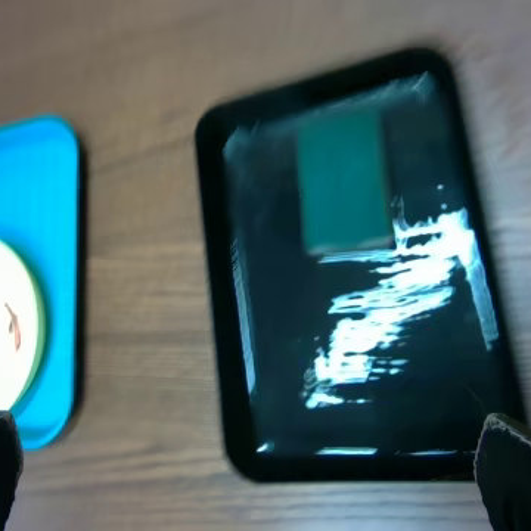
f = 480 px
Question: How far left or right should I steer the arm to line up with the green sponge at (x=341, y=154)?
a: left 6 centimetres b: right 6 centimetres
Answer: b

Question: In the approach direction, what's the distance between the fingertips and the green sponge at (x=341, y=154)?
a: 12 centimetres b: 26 centimetres
Answer: b

